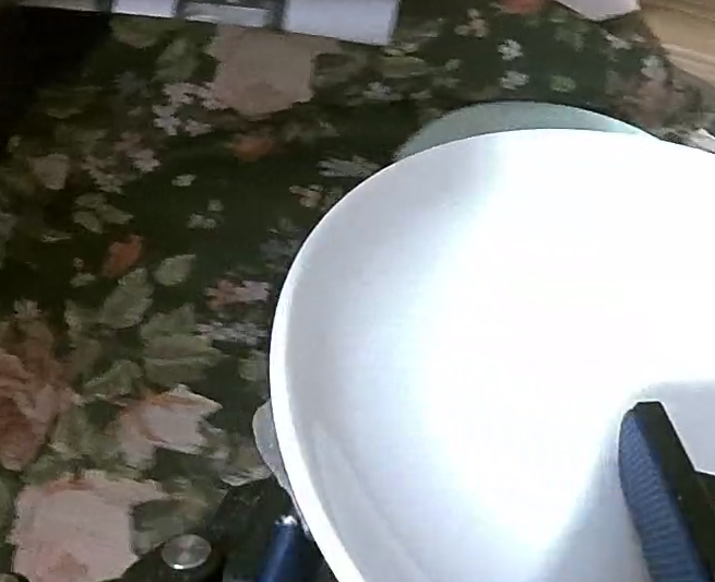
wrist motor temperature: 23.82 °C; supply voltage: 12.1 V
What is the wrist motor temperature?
The wrist motor temperature is 23.82 °C.
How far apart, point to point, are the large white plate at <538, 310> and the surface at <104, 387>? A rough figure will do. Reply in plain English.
Best guess: 16 centimeters.
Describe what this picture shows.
A large white dish is close to the camera above a dark floral cloth, with blue and black gripper parts at the bottom and a pale green rounded object partly hidden behind the dish.
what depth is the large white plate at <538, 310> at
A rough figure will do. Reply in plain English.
15 centimeters or so.
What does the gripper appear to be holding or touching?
A large white dish
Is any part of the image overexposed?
Yes, bright light washes out much of the white surface on the right.
